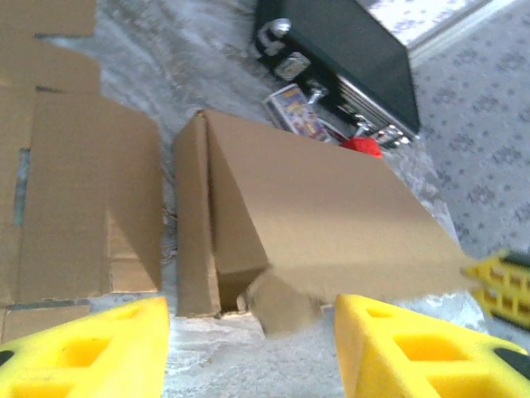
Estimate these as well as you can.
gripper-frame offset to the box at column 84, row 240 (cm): left 12.1; down 8.0; forward 14.6
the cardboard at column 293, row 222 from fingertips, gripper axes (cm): right 3.2; down 6.5; forward 15.0
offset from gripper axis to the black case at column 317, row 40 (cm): right 8.5; up 4.0
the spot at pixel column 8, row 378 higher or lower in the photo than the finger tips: lower
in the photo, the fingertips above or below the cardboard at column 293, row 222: below
